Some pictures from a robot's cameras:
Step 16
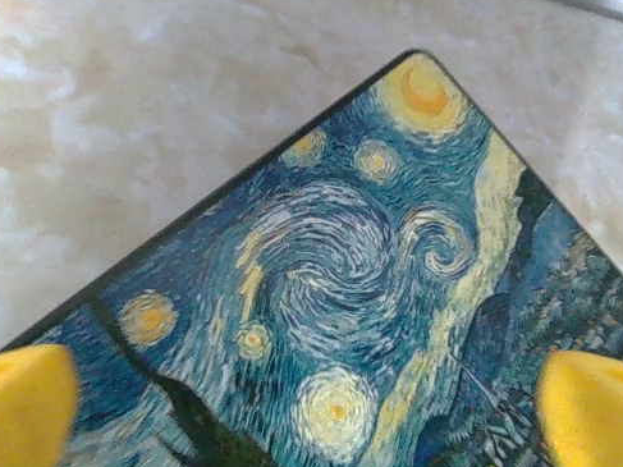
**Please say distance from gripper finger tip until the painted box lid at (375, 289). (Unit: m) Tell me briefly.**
Something like 0.109 m.

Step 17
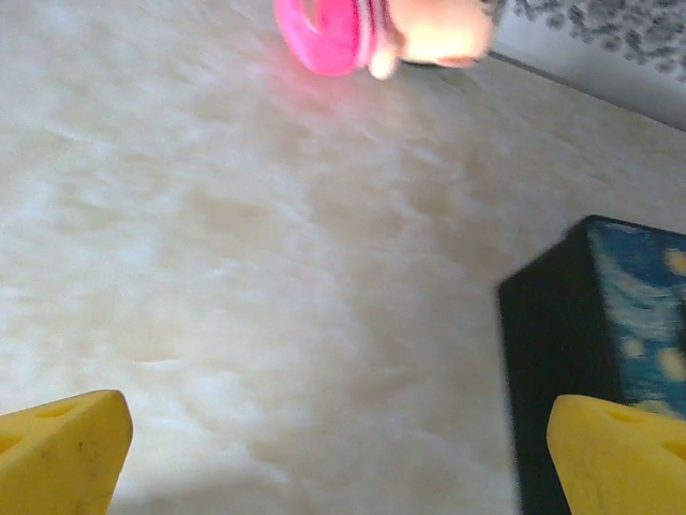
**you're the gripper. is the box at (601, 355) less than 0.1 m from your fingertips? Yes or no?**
No.

